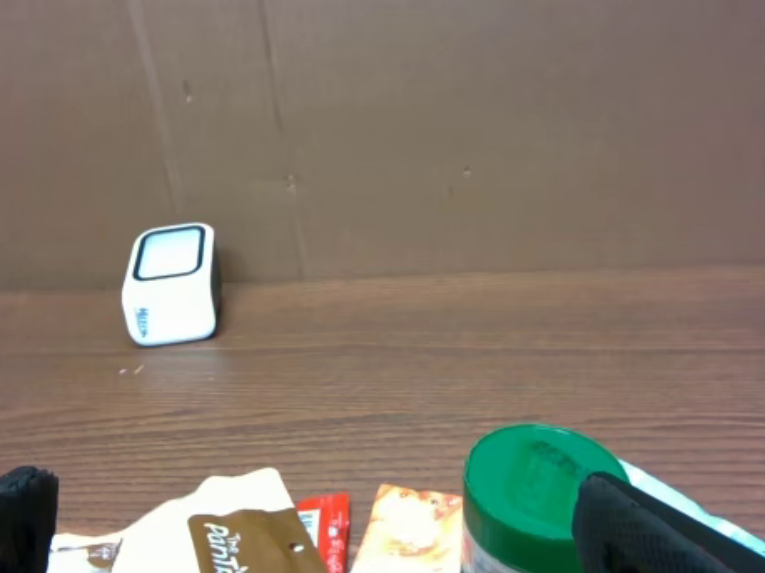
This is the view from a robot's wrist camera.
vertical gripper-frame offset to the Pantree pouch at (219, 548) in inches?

Should be 6.6 inches down.

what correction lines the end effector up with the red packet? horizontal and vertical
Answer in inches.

Go 0.1 inches right and 6.9 inches down.

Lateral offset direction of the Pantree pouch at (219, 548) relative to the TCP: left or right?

Left, that's it.

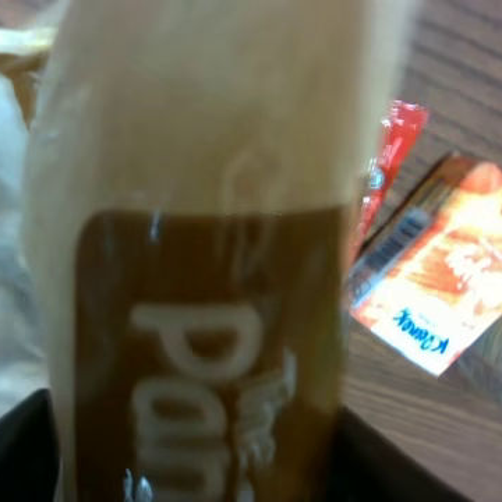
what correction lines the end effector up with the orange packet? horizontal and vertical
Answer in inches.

Go 4.1 inches right and 0.2 inches up.

